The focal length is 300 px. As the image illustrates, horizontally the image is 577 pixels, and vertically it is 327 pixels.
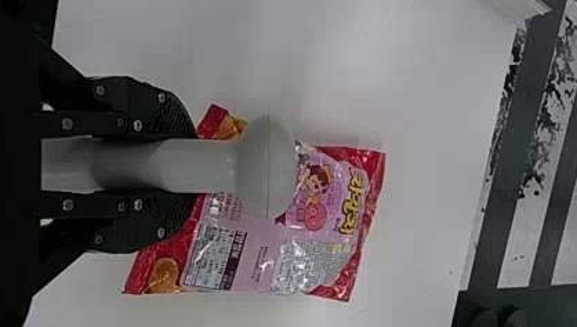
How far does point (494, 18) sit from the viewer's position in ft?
1.517

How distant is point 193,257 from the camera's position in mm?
246

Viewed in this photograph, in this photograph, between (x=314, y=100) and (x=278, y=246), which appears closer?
(x=278, y=246)

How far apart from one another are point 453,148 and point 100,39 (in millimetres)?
472

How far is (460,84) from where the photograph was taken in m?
0.449

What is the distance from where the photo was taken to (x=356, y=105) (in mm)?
374

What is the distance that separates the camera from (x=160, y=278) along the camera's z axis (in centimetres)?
24.8

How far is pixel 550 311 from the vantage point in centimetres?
234.7

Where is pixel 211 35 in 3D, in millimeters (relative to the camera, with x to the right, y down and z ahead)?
(-74, -125, 290)

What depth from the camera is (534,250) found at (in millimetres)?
2127

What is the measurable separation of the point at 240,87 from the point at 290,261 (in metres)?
0.179

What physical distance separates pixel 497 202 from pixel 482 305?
2.274 ft

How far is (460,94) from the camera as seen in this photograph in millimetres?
452

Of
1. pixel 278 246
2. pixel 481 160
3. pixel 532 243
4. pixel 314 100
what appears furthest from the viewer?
pixel 532 243

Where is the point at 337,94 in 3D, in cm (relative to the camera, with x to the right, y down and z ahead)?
(5.9, -8.3, 36.0)

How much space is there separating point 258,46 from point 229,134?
0.107m

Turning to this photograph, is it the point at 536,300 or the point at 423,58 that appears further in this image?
the point at 536,300
